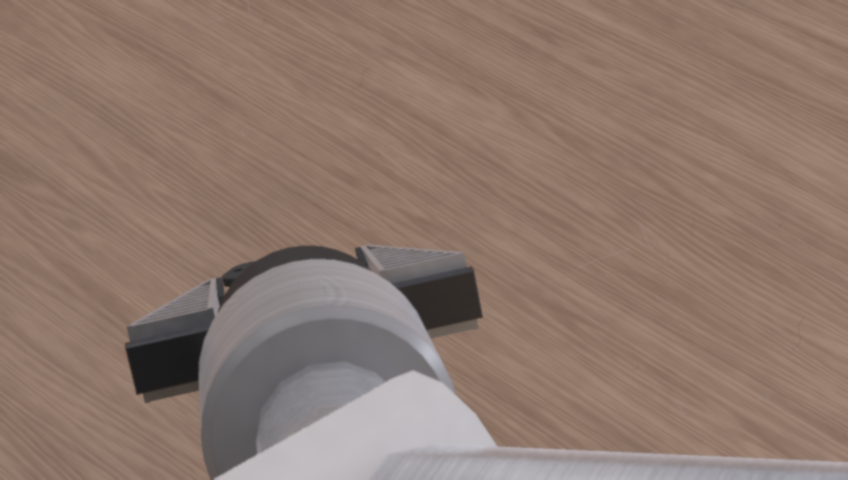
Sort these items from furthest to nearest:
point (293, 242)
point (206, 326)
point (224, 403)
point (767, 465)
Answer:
point (293, 242)
point (206, 326)
point (224, 403)
point (767, 465)

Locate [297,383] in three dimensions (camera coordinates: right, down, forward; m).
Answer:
(-0.034, 0.038, 0.465)

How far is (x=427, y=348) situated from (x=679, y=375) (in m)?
0.637

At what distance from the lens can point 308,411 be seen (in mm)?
440

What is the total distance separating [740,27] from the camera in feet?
4.498

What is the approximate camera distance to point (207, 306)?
0.590m

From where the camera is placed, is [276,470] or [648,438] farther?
[648,438]

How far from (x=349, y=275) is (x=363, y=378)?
55 mm

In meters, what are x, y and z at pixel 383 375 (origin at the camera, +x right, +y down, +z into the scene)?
(-0.011, 0.037, 0.478)

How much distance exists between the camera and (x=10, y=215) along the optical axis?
1184 mm

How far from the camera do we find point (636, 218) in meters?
1.202

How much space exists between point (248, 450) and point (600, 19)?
3.098ft

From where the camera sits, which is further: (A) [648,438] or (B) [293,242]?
(B) [293,242]

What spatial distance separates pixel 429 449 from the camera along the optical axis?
0.393m

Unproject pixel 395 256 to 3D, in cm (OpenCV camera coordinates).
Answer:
(-1.0, 0.6, 62.1)

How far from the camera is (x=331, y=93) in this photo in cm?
129.3

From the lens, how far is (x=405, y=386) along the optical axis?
414 mm

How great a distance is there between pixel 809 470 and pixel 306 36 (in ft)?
3.436

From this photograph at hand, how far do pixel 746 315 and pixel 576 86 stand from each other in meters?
0.258

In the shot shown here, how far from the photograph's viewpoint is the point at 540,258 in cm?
116.9

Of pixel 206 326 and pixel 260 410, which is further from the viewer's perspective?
pixel 206 326

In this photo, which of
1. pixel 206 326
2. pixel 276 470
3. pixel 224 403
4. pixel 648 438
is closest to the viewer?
pixel 276 470

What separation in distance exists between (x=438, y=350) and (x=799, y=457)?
0.232 metres
